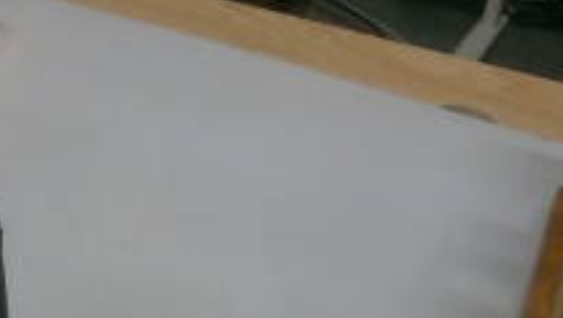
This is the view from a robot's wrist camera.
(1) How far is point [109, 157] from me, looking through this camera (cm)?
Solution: 33.4
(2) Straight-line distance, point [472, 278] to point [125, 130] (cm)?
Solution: 21.3
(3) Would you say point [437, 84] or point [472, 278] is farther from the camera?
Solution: point [437, 84]
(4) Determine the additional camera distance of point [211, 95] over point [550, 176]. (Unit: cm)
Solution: 5.7
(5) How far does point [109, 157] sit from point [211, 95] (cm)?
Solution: 8.3
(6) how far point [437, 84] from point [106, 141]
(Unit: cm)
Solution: 23.4
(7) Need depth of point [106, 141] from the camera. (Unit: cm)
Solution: 34.5
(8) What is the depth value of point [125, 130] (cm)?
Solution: 35.4
